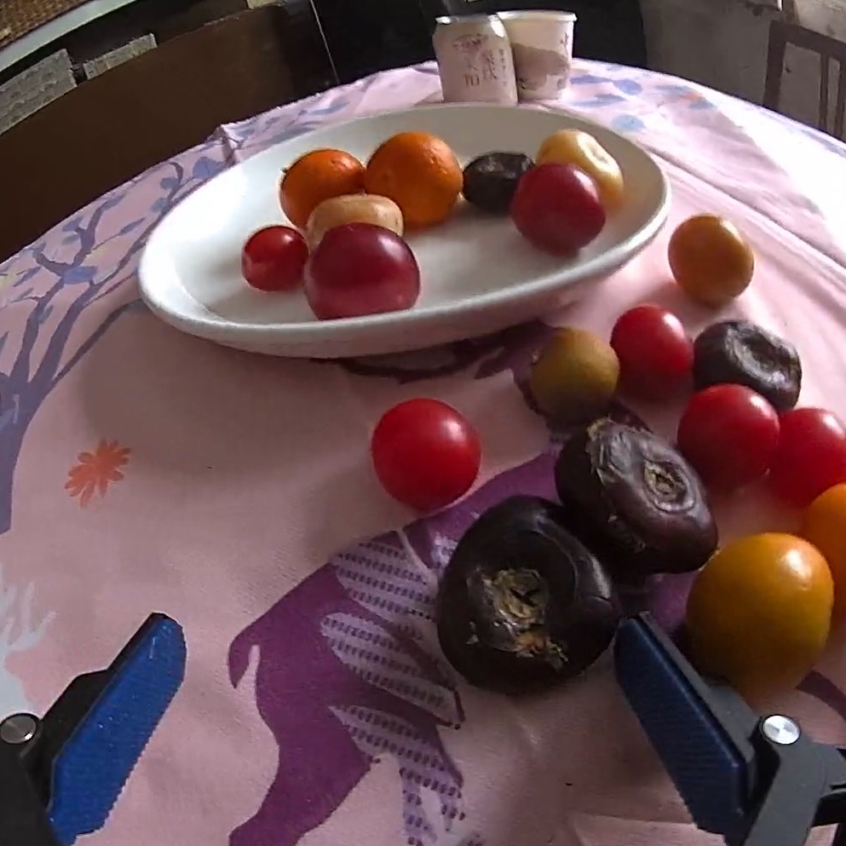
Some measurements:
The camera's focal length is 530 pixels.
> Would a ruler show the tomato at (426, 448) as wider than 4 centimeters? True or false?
false
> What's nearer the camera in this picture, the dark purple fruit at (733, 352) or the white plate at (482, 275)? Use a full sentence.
For the dark purple fruit at (733, 352) versus the white plate at (482, 275), closer to the camera is the dark purple fruit.
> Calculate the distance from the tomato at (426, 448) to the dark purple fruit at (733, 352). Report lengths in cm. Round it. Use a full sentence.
The actual distance between the tomato at (426, 448) and the dark purple fruit at (733, 352) is close to 10 centimeters.
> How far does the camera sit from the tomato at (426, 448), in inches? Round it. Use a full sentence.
From the lens, the tomato at (426, 448) is about 5 inches away.
